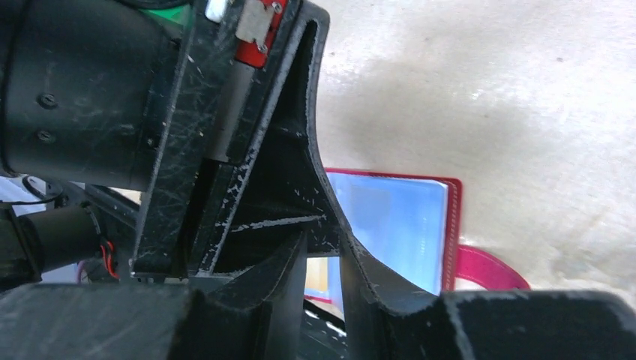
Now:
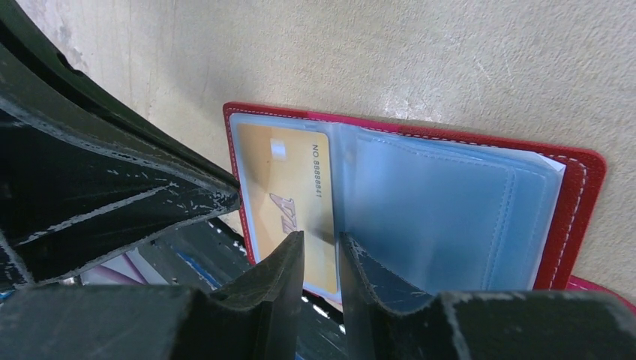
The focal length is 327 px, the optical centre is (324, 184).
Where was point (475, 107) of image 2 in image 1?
[405, 161]
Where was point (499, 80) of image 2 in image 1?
[415, 148]
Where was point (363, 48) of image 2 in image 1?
[347, 132]
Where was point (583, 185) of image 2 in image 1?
[455, 194]
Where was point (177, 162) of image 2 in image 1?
moved
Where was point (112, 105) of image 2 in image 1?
moved
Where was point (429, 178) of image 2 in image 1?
[385, 198]
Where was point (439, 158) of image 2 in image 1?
[390, 187]
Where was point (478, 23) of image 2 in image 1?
[403, 123]
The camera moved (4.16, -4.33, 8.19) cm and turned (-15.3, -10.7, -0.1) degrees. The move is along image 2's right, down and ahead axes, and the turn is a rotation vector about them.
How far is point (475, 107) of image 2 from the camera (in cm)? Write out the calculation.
Match in image 1: (405, 161)
Lens distortion: small
Corrected for the turn = (405, 161) rotated by (15.3, 10.7, 0.1) degrees = (481, 64)
Shift in y = 64 − 107 = -43 px
Pixels from centre = 64 − 184 = -120 px
Depth = (focal length × move down − pixels from centre × move ahead) / shift = (327 × (-4.33) − (-120) × 8.19) / (-43) = (-1415.91 − (-982.8)) / (-43) = -433.11 / (-43) = 10.1 cm
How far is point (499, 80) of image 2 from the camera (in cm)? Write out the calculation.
Match in image 1: (415, 148)
Lens distortion: small
Corrected for the turn = (415, 148) rotated by (15.3, 10.7, 0.1) degrees = (495, 48)
Shift in y = 48 − 80 = -32 px
Pixels from centre = 48 − 184 = -136 px
Depth = (focal length × move down − pixels from centre × move ahead) / shift = (327 × (-4.33) − (-136) × 8.19) / (-32) = (-1415.91 − (-1113.84)) / (-32) = -302.07 / (-32) = 9.4 cm
